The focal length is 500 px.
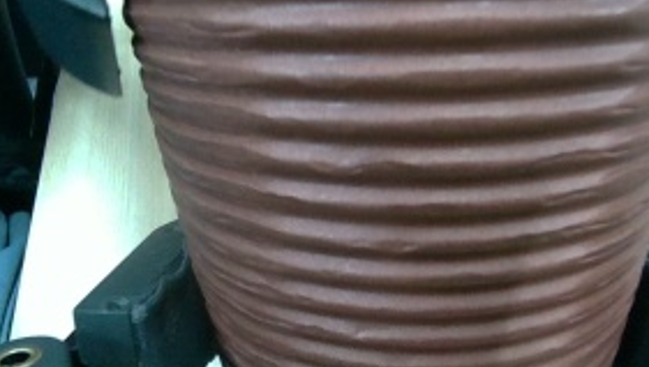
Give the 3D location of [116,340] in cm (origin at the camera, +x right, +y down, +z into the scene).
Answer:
(-2.6, 2.0, 6.4)

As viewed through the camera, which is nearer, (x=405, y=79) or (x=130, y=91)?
(x=405, y=79)

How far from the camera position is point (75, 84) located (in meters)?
0.34

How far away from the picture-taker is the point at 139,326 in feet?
0.21

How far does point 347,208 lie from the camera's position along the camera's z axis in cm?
4.9

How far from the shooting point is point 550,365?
2.27 inches

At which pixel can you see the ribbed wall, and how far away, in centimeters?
(414,227), 4.9 centimeters

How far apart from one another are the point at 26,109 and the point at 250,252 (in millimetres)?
352

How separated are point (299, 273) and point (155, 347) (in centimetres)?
2.7

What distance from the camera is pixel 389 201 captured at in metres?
0.05

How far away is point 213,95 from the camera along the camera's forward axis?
51 mm

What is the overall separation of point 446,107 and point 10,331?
24.6 centimetres

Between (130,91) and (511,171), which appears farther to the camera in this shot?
(130,91)

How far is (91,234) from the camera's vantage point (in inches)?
9.92

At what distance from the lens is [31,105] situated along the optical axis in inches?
13.78

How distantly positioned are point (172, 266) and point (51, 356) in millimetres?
19

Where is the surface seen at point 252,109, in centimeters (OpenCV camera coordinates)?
(-0.7, -0.7, 4.9)

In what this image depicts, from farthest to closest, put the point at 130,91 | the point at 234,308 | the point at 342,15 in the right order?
the point at 130,91
the point at 234,308
the point at 342,15
